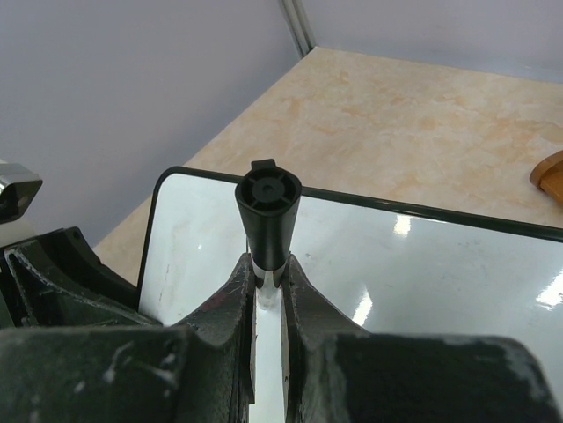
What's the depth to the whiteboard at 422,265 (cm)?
17.6 centimetres

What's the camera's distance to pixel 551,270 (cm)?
14.9 centimetres

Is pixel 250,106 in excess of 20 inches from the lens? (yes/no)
yes

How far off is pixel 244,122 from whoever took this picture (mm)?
630 millimetres

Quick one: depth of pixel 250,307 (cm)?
9.8 centimetres

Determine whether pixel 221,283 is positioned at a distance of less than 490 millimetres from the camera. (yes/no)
yes

